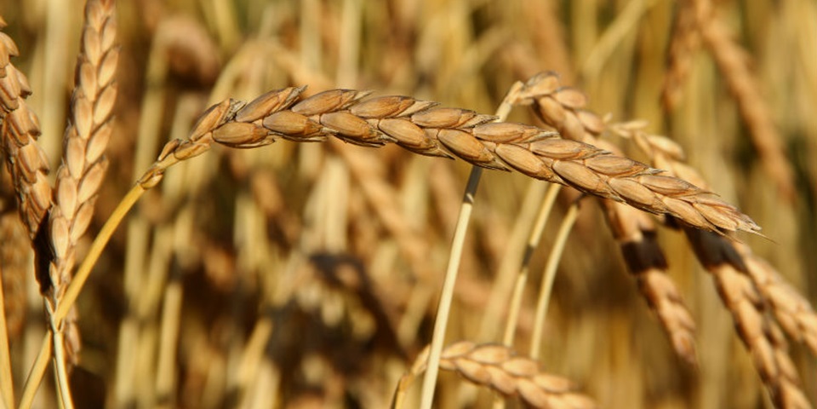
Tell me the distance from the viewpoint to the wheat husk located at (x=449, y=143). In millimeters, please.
about 245 mm
